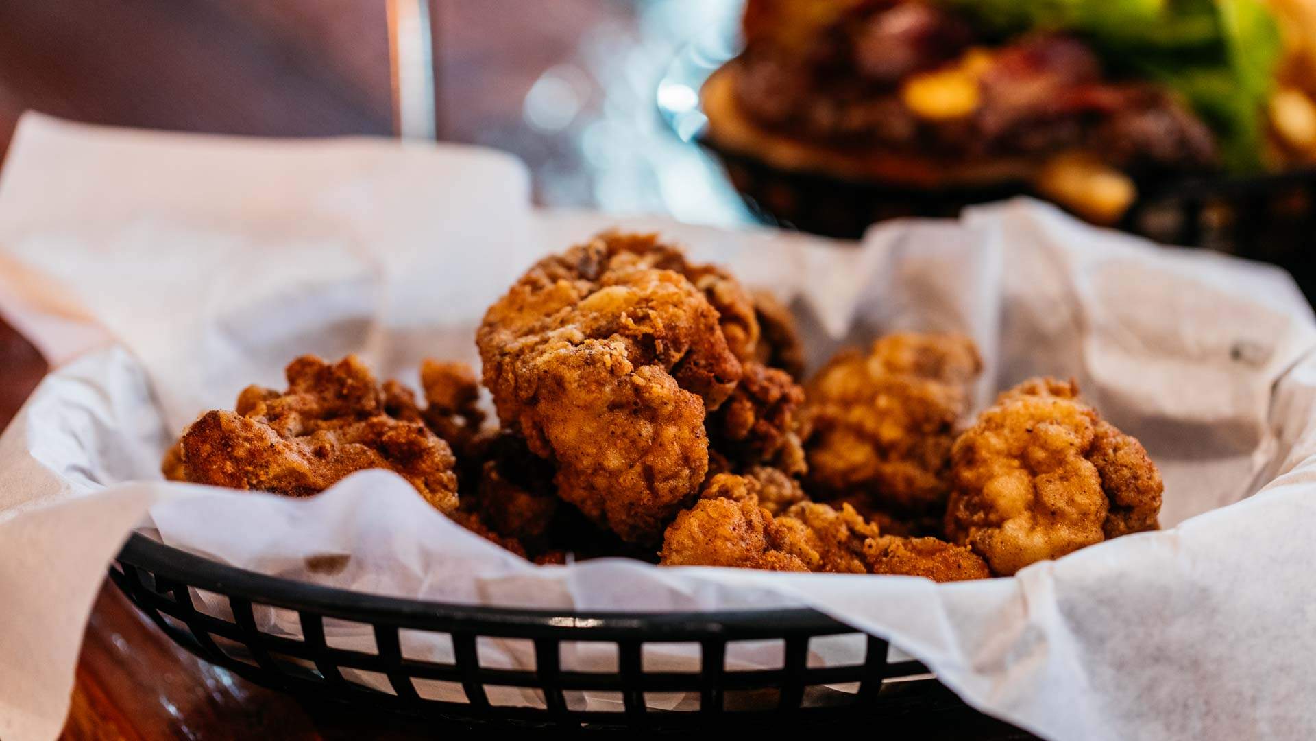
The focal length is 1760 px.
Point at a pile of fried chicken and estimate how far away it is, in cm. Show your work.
Location: (700, 438)
Opposite edges: (203, 414), (1158, 477)
Size in the image = √((1158 − 203)² + (477 − 414)²) = 957 px
Physical size ≈ 18.5 cm
Depth = focal length × physical size ÷ size in the image = 1760 × 18.5 ÷ 957 = 34.0 cm
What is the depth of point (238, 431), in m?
0.324
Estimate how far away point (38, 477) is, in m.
0.331
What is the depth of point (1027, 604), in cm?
29.6
